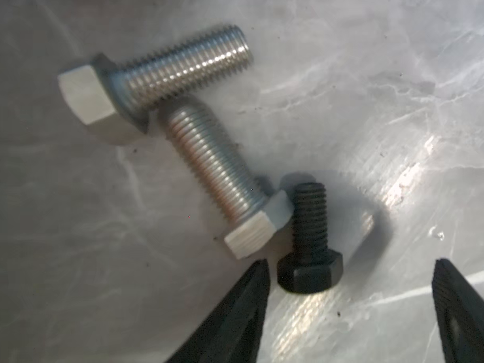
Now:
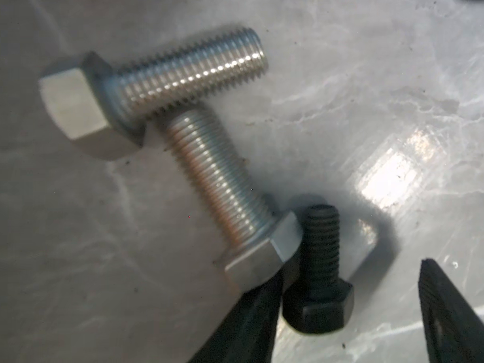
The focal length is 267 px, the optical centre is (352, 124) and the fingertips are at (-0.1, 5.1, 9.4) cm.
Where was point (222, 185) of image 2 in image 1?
[217, 168]
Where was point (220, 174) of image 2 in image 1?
[215, 159]
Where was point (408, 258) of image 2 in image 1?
[395, 231]
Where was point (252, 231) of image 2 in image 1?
[246, 207]
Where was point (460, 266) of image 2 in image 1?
[446, 238]
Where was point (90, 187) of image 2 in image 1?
[103, 173]
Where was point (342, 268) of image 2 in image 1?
[332, 239]
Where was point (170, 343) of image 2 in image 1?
[180, 312]
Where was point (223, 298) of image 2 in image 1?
[224, 270]
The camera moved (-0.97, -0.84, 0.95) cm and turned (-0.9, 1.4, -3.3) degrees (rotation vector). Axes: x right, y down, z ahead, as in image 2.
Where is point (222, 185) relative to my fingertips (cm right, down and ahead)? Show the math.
In image 1: (217, 168)
Lens distortion: small
Without the rotation = (217, 168) rotated by (0.9, -1.4, 3.3) degrees = (207, 156)
Disparity in y = 156 - 185 = -29 px
Pixels from centre = 156 - 124 = 32 px
Depth = (focal length * move down - pixels from centre * move ahead) / disparity = (267 * (-0.84) - 32 * 0.95) / (-29) = (-224.28 - 30.4) / (-29) = -254.68 / (-29) = 8.8 cm
Right of the camera = (x - centre x) * depth / focal length = (222 - 352) * 8.8 / 267 = -4.3 cm
Down from the camera = (y - centre y) * depth / focal length = (185 - 124) * 8.8 / 267 = 2.0 cm
From the fingertips = (right, down, depth) - fingertips = (-4.3, 2.0, 8.8) - (-0.1, 5.1, 9.4) = (-4.2, -3.1, -0.6) cm
Would the fingertips close on that exact spot? no
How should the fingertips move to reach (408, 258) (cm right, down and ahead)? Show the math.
In image 1: (395, 231)
Lens distortion: small
Without the rotation = (395, 231) rotated by (0.9, -1.4, 3.3) degrees = (382, 228)
Disparity in y = 228 - 258 = -30 px
Pixels from centre = 228 - 124 = 104 px
Depth = (focal length * move down - pixels from centre * move ahead) / disparity = (267 * (-0.84) - 104 * 0.95) / (-30) = (-224.28 - 98.8) / (-30) = -323.08 / (-30) = 10.8 cm
Right of the camera ~ 2.3 cm
Down from the camera ~ 5.1 cm
From the fingertips = (right, down, depth) - fingertips = (2.3, 5.1, 10.8) - (-0.1, 5.1, 9.4) = (2.4, 0.0, 1.4) cm
Would the fingertips close on that exact spot? maybe
